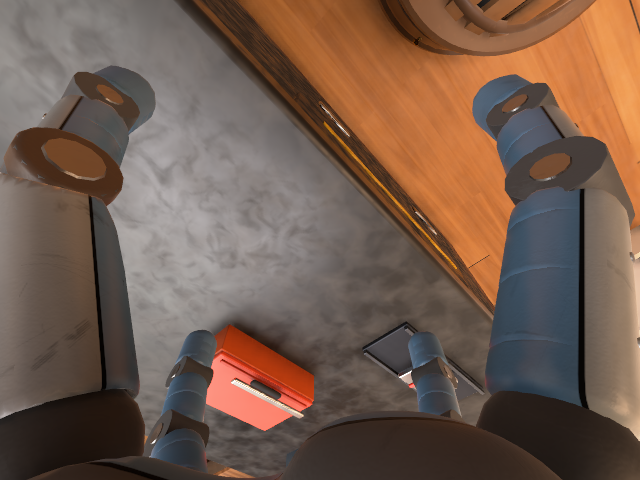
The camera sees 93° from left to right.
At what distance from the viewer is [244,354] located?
48.3 cm

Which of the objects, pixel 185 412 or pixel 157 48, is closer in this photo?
pixel 185 412

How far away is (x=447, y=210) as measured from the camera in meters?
1.334

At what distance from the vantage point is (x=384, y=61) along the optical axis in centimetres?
102.7

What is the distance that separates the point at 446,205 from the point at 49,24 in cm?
131.4

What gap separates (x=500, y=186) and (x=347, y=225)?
1.153 meters

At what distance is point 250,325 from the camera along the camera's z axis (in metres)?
0.503

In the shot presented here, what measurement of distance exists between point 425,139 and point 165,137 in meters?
1.048

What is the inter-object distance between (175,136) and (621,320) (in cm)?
38.0

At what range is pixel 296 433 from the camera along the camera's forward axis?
696 mm

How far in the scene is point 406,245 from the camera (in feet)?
1.380

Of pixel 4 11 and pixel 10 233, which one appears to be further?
pixel 4 11

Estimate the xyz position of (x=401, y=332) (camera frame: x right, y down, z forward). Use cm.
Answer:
(13.6, 15.4, 50.4)

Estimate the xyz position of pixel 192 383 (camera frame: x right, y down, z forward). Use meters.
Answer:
(-0.071, 0.080, 0.169)

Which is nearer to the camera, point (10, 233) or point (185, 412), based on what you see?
point (10, 233)

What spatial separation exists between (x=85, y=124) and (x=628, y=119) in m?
1.668

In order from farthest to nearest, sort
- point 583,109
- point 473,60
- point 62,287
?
point 583,109 > point 473,60 > point 62,287

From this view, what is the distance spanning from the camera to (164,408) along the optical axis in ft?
0.511

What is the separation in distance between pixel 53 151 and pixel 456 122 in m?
1.282

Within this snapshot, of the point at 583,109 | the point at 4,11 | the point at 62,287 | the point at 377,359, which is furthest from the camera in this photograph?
the point at 583,109

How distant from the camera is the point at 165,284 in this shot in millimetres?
454

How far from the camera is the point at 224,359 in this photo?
459mm

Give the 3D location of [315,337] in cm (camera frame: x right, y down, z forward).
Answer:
(-0.8, 16.8, 52.1)
